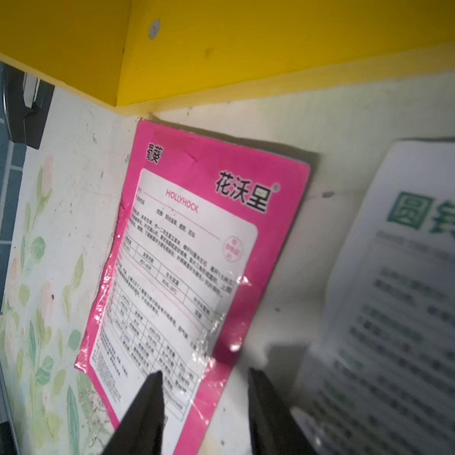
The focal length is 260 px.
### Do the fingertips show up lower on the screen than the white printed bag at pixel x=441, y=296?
Yes.

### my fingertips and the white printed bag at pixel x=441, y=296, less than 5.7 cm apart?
No.

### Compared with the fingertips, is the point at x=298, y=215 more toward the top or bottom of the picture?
Top.

